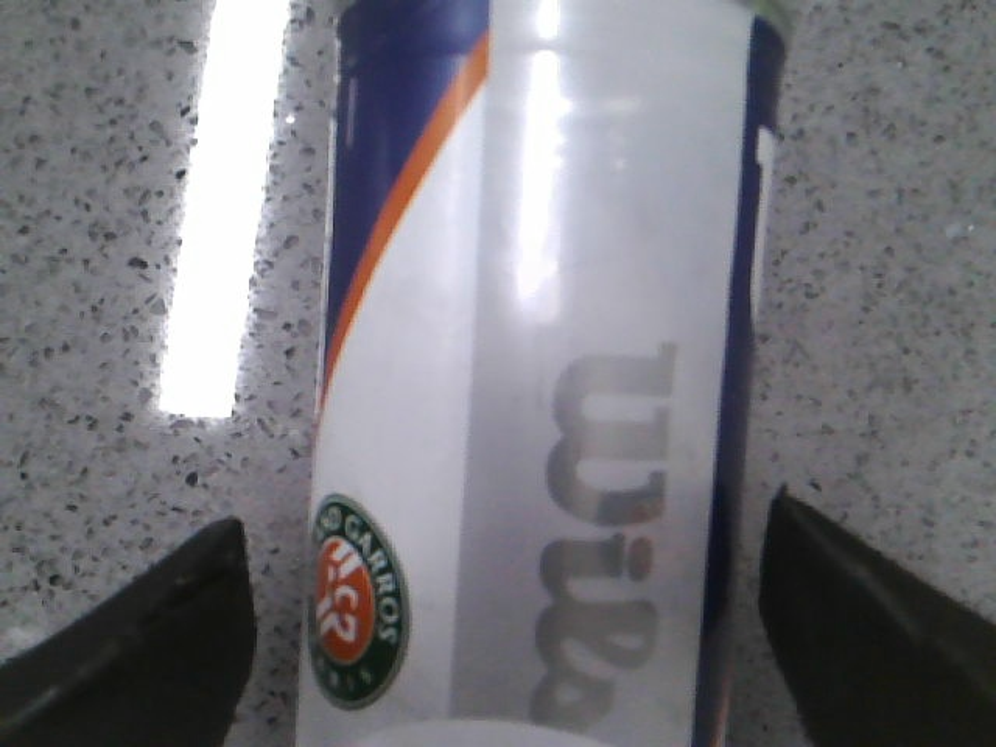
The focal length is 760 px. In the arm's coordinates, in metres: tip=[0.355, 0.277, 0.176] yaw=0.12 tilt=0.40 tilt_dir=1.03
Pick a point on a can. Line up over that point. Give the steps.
Can: pixel (551, 182)
Spot straight below the gripper: (512, 565)
Error right in the picture: about -0.002 m
Error up in the picture: about 0.052 m
Picture right, in the arm's axes = (cos(yaw), sin(yaw)) = (cos(0.12), sin(0.12)) = (0.993, 0.120)
Picture up, in the arm's axes = (-sin(yaw), cos(yaw)) = (-0.120, 0.993)
Move = error right * picture right + error up * picture up = -0.002 * (0.993, 0.120) + 0.052 * (-0.120, 0.993) = (-0.008, 0.051) m
New position = tip + move = (0.355, 0.277) + (-0.008, 0.051) = (0.347, 0.328) m
Distance to move = sqrt((-0.008)^2 + 0.051^2) = 0.052 m
Already lined up (within 0.02 m)? 0.052 >= 0.02, so no
